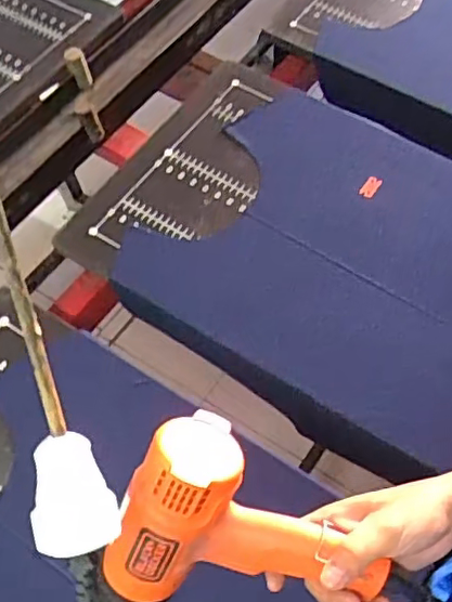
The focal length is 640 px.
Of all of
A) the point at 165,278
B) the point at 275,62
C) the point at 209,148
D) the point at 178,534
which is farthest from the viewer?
the point at 275,62

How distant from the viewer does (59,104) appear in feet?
3.252

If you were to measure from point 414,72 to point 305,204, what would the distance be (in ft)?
1.081

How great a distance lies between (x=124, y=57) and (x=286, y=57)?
0.804 ft

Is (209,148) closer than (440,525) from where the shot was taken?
No

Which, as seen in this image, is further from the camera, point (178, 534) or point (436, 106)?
point (436, 106)

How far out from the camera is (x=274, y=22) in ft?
3.464

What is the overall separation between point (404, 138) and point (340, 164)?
0.127 m

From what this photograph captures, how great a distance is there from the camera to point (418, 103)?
0.978m

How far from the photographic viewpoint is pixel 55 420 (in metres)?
0.376

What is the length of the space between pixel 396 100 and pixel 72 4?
0.560m

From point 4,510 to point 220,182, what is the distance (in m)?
0.494

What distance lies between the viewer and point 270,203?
869 millimetres

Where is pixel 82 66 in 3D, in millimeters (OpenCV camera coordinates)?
(-200, -329, 972)

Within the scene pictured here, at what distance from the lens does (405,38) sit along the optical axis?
1034mm

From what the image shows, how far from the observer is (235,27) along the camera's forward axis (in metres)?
1.105

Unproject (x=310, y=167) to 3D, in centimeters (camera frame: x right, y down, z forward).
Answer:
(11.7, -18.2, 89.8)

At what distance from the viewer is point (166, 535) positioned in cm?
41.3

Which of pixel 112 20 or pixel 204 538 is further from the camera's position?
pixel 112 20

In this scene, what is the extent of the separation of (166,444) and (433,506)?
195 millimetres

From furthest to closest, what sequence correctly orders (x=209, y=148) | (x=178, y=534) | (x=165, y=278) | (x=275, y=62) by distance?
(x=275, y=62) → (x=209, y=148) → (x=165, y=278) → (x=178, y=534)

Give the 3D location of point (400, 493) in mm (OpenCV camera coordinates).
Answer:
(126, 139, 443)

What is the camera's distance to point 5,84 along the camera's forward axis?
1035 mm
